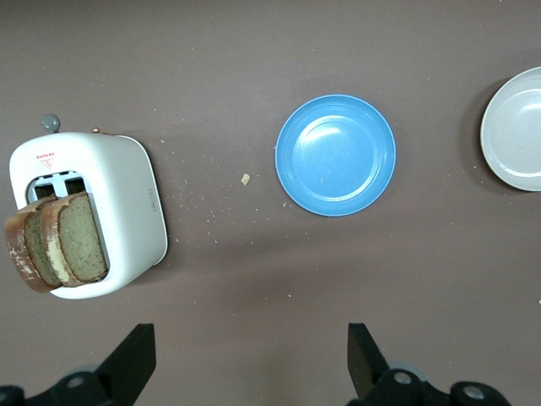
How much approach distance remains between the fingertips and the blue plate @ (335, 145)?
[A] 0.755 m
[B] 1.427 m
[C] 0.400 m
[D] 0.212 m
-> [C] 0.400 m
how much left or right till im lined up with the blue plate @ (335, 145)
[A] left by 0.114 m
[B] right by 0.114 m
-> [B] right by 0.114 m
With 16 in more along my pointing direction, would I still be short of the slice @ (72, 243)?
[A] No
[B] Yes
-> [A] No
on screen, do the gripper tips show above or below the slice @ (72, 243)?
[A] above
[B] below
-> [B] below
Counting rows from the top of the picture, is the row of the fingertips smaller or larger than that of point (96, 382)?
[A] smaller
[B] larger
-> [A] smaller
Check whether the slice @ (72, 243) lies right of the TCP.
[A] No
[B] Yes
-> [A] No
